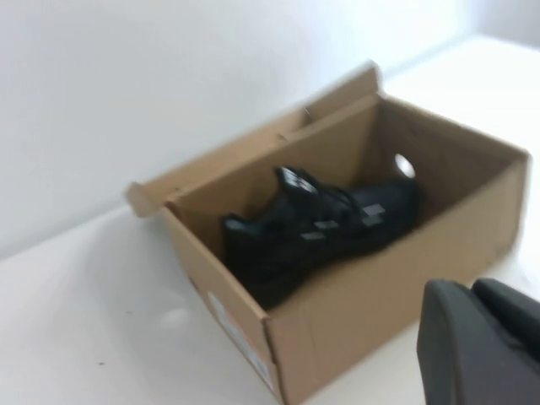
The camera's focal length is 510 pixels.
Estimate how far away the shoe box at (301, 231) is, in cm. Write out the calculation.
Actual span ~ 33.2 cm
Edges: (204, 302), (454, 122)
Span in the image = sqrt((454 - 204)**2 + (302 - 122)**2) = 308 px
Depth = focal length * actual span / span in the image = 510 * 33.2 / 308 = 55.0 cm
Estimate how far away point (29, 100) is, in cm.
64.6
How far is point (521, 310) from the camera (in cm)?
9.5
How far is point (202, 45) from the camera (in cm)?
71.6
